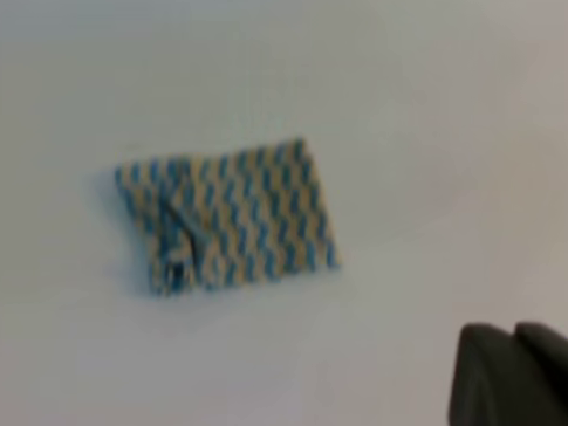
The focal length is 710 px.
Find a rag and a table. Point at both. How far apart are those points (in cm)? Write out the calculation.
Rag: pixel (227, 215), depth ~ 46.3 cm
Table: pixel (415, 31), depth ~ 53.7 cm
Difference in the image plane ~ 19.7 cm
Depth difference = 53.7 - 46.3 = 7.4 cm
Total distance = sqrt(difference in the image plane**2 + depth difference**2) = sqrt(19.7**2 + 7.4**2) = 21.0 cm
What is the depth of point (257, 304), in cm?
42.8
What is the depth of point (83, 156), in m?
0.506
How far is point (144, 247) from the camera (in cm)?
45.8
